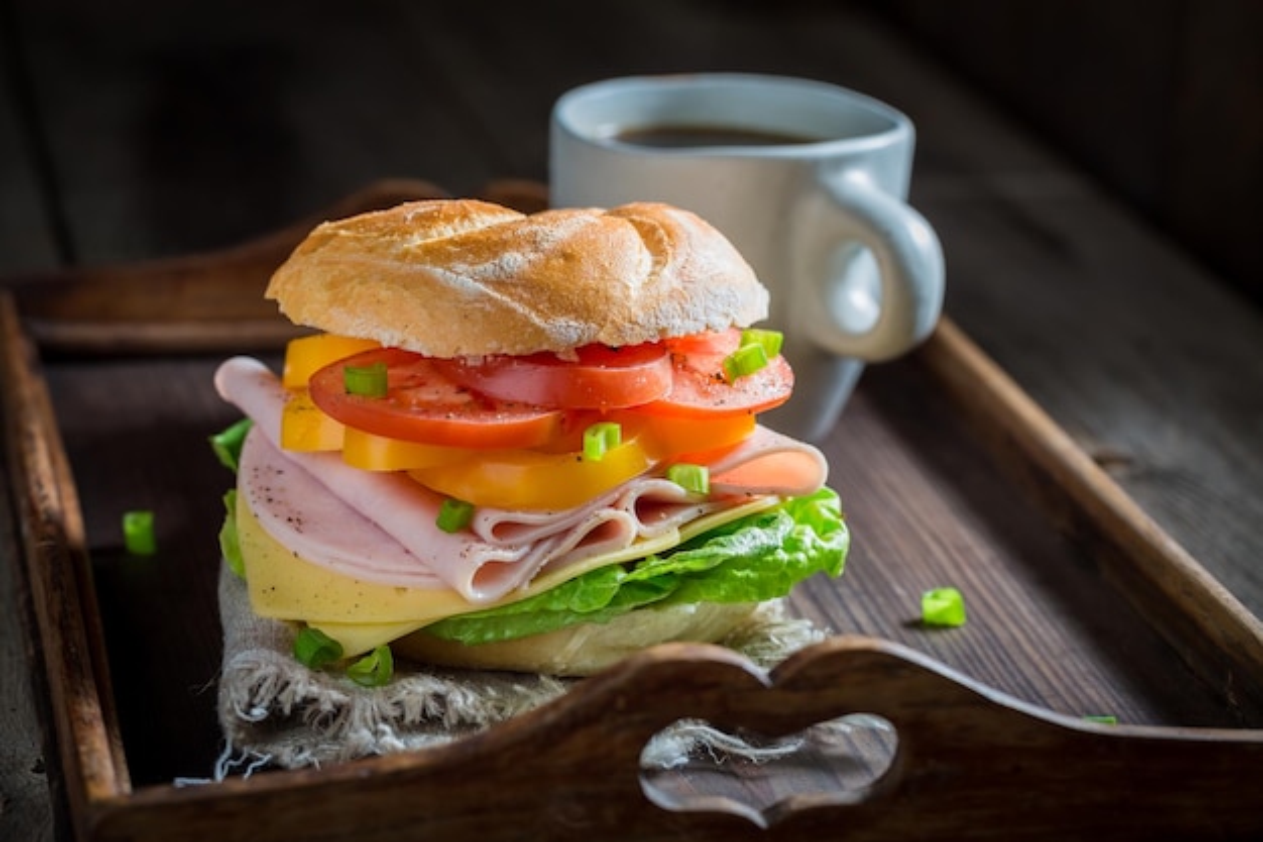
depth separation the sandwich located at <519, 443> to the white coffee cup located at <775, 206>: 0.105 m
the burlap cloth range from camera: 0.531 m
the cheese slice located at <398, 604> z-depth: 0.538 m
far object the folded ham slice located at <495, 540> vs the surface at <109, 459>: The surface at <109, 459>
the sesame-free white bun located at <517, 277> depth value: 0.539 m
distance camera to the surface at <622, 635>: 0.550 m
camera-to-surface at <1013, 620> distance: 0.596 m
